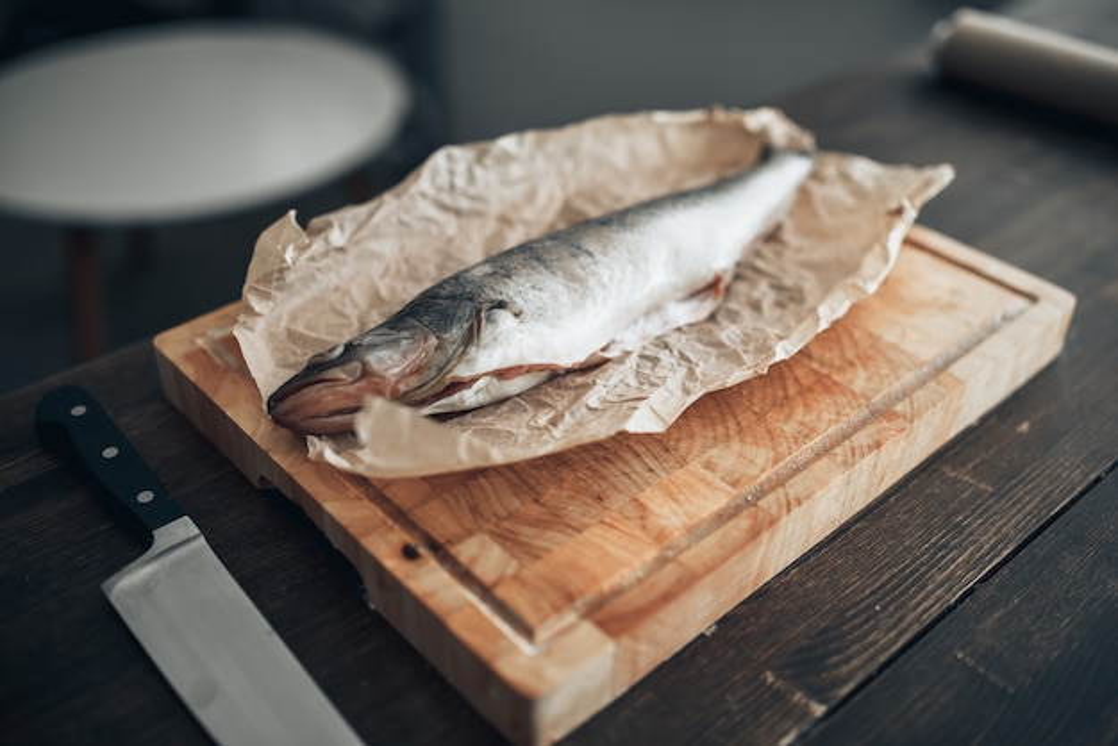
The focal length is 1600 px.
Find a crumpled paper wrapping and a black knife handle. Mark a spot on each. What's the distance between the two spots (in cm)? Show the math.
Crumpled paper wrapping: pixel (545, 200), depth ≈ 108.2 cm
Black knife handle: pixel (104, 455), depth ≈ 88.4 cm
Offset in the image plane ≈ 29.2 cm
Depth offset = 108.2 − 88.4 = 19.8 cm
Straight-line distance = √(offset in the image plane² + depth offset²) = √(29.2² + 19.8²) = 35.3 cm
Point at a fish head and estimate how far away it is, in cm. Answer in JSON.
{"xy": [363, 377], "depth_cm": 85.4}
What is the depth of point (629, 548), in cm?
81.1
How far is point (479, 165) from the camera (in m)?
1.075
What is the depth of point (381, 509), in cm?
83.5
